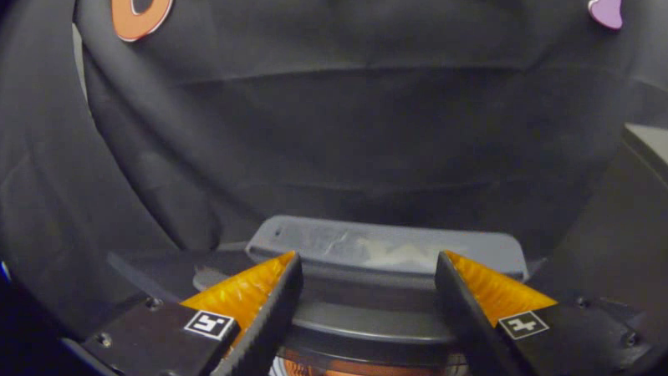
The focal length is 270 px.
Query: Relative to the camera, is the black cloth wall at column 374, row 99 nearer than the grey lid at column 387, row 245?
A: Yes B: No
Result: B: No
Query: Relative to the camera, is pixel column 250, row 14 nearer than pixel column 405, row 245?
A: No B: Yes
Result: A: No
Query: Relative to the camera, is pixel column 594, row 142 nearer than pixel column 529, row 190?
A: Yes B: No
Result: A: Yes
